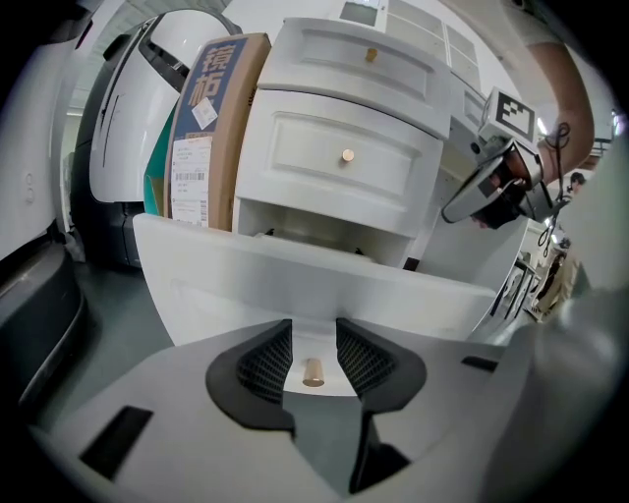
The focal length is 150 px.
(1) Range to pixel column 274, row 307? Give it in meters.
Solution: Looks like 0.103 m.
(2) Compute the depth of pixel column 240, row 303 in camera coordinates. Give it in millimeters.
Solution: Somewhere near 103 mm.
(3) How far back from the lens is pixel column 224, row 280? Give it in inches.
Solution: The camera is 3.9 in from pixel column 224, row 280.
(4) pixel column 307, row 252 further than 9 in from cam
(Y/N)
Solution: N
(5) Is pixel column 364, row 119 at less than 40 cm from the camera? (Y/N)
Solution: Y
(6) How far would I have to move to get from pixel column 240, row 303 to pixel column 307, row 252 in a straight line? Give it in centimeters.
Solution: It's about 6.5 cm.
